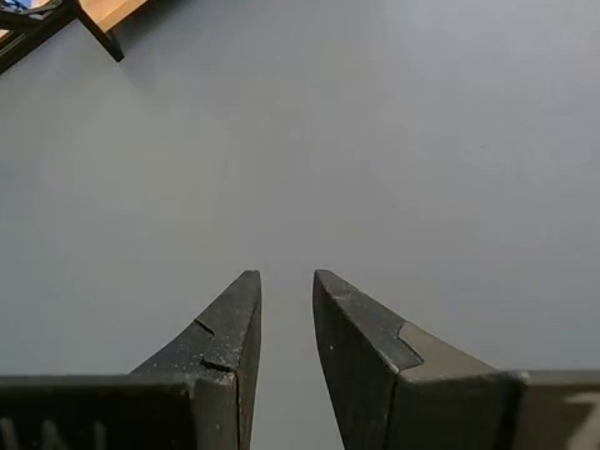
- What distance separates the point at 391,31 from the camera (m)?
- approx. 0.313 m
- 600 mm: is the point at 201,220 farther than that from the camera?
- no
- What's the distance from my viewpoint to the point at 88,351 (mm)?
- approx. 264 mm
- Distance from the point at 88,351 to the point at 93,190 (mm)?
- approx. 149 mm
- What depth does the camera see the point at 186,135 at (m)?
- approx. 0.337 m
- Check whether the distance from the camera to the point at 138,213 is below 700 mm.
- yes
